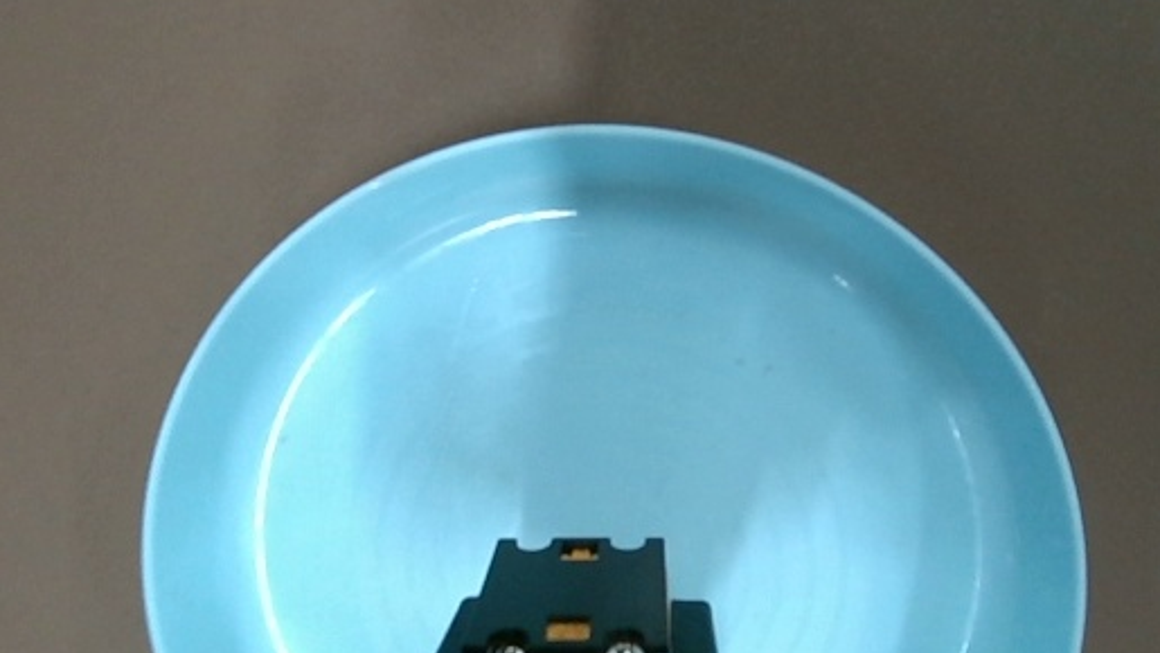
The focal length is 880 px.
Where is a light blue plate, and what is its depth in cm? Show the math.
Position in the image: (627, 334)
Endpoints: (168, 414), (1067, 475)
Span in pixels = sqrt((1067 - 168)^2 + (475 - 414)^2) = 901 px
Physical span: about 17.2 cm
Depth = focal length * physical span / span in pixels = 880 * 17.2 / 901 = 16.8 cm
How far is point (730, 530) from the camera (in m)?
0.182
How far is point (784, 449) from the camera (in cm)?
17.8
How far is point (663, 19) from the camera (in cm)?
17.0
